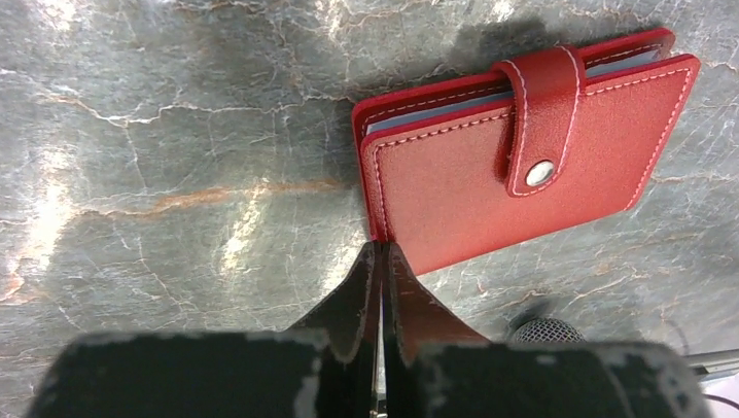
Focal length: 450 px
> Please compute the straight-line distance between the spot at <141, 290> and the spot at <711, 236>. Answer in cm.
31.1
> Figure out whether the spot at <363, 210> or the spot at <711, 236> is nearer the camera.
spot at <363, 210>
> Is the spot at <141, 290> located more distant from the camera compared to the spot at <654, 93>?
Yes
> How far from the camera would you say the spot at <733, 277> is? Answer in cm.
34.1
> What's the depth to the spot at <16, 169>? Answer in cm.
11.0
> What is the distance between the camera and the spot at <149, 58>? Answer in cm.
10.0
> Work out how far the spot at <363, 210> is from the spot at <149, 58>. Answer in cm.
8.1
